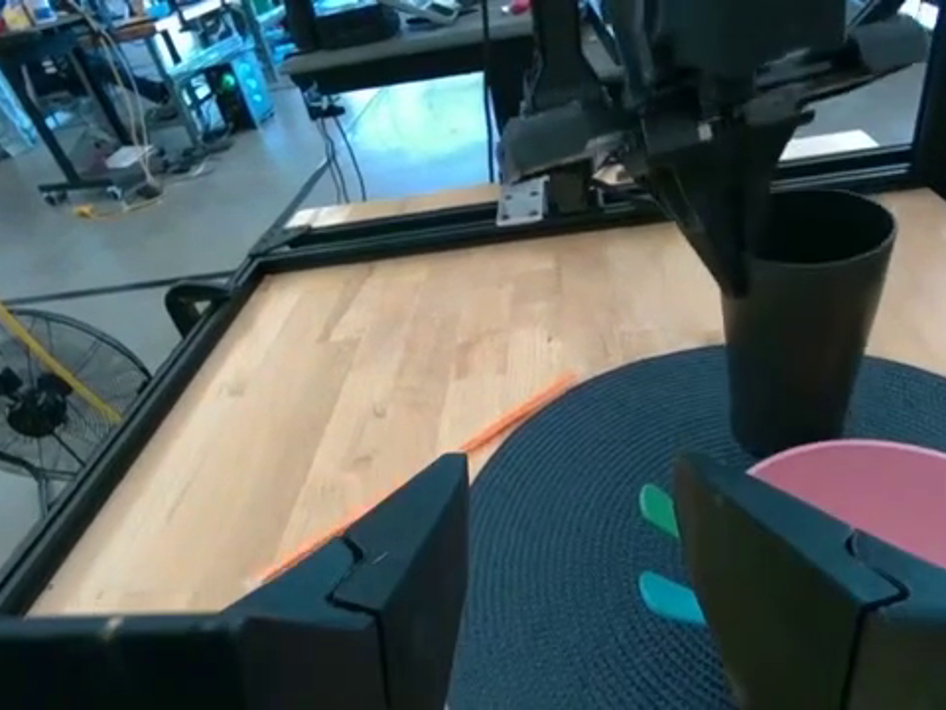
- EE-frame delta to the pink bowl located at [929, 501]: 187 millimetres right; 108 millimetres down; 161 millimetres forward
